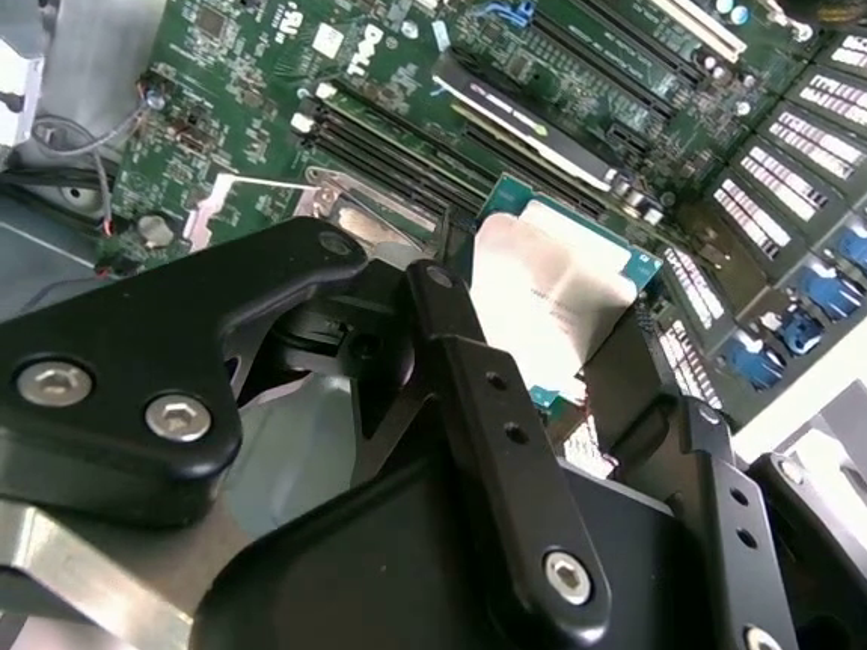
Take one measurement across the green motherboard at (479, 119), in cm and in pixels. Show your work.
Real size ≈ 33.0 cm
Edges: (142, 119), (760, 119)
Apparent size = 760 - 142 = 618 px
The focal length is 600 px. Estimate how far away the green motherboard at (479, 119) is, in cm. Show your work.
Distance from the camera = focal length · real size / apparent size = 600 · 33.0 / 618 = 32.0 cm
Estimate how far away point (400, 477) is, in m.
0.076
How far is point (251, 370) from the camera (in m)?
0.103
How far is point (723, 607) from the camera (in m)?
0.072
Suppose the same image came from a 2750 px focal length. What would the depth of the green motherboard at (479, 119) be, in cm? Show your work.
Distance from the camera = focal length · real size / apparent size = 2750 · 33.0 / 618 = 146.8 cm
